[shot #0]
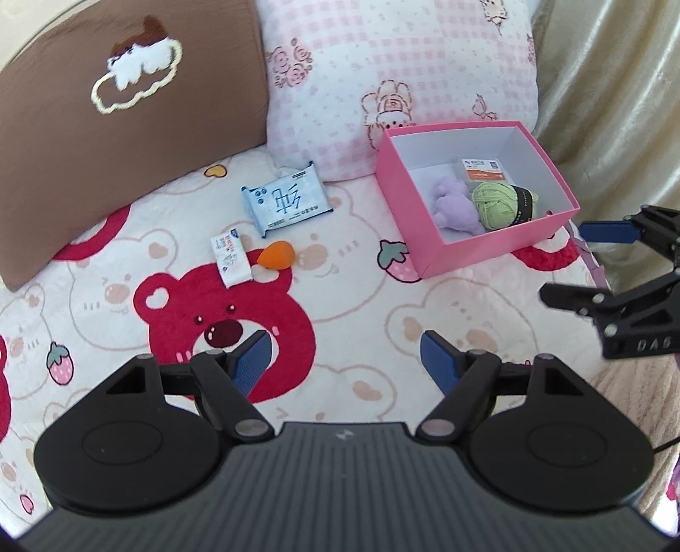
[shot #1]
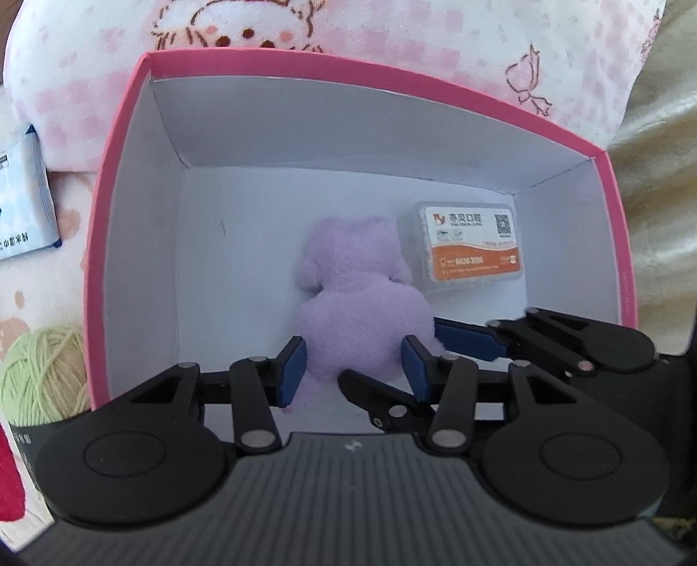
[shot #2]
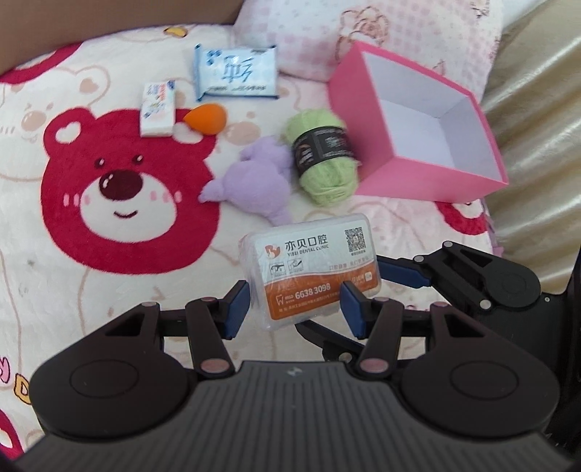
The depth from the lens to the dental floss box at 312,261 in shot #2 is 15.4 cm.
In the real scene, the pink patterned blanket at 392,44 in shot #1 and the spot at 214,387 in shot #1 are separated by 19.8 cm, point to point.
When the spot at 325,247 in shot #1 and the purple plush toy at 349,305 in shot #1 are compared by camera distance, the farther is the spot at 325,247 in shot #1.
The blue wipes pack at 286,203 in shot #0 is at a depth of 46.2 cm.
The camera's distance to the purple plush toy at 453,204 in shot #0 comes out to 46.8 cm.
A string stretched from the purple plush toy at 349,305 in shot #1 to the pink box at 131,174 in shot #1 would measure 11.1 cm.
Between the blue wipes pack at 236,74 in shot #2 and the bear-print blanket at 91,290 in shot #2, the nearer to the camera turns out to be the bear-print blanket.
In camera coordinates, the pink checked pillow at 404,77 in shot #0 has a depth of 45.8 cm.
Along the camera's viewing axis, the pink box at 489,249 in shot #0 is 42.0 cm out.
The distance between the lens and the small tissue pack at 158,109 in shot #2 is 27.8 cm.
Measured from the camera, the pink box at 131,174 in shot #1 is 10.1 cm away.
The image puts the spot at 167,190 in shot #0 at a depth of 47.1 cm.
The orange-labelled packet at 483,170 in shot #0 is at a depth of 51.0 cm.
